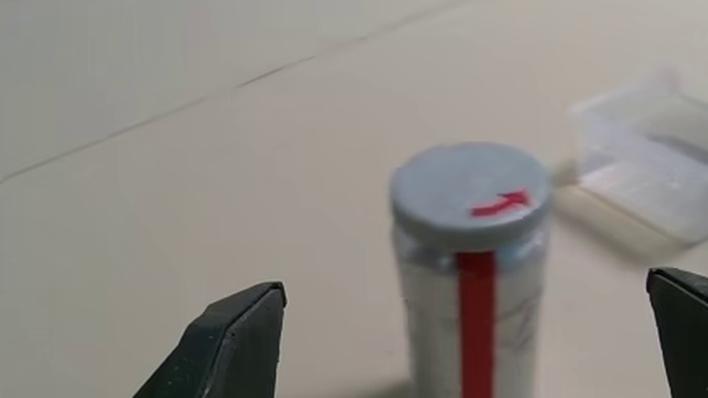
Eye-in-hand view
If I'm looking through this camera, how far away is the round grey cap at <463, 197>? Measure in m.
0.184
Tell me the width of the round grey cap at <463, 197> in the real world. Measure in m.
0.046
